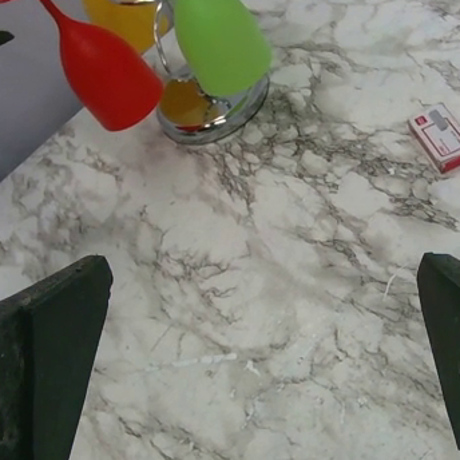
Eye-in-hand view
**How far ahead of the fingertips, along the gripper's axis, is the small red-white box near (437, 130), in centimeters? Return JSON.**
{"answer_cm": 28.4}

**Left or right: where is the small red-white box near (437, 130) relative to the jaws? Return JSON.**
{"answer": "right"}

